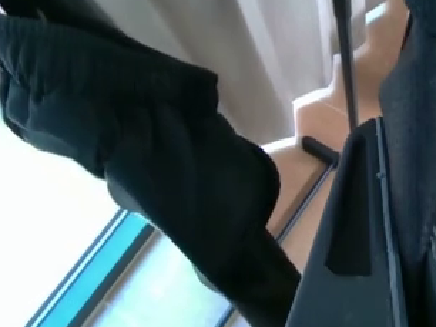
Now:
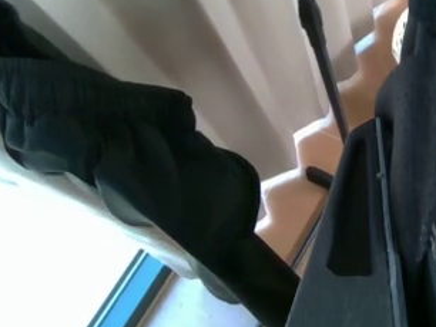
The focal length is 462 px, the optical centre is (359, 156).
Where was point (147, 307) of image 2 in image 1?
[127, 264]
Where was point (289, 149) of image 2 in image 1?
[287, 117]
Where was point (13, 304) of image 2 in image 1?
out of view
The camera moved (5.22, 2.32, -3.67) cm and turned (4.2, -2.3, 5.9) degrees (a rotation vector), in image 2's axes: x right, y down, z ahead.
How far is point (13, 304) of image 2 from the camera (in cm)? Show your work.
Same point in image 1: out of view, so can't triangulate
Depth ~ 104.0 cm
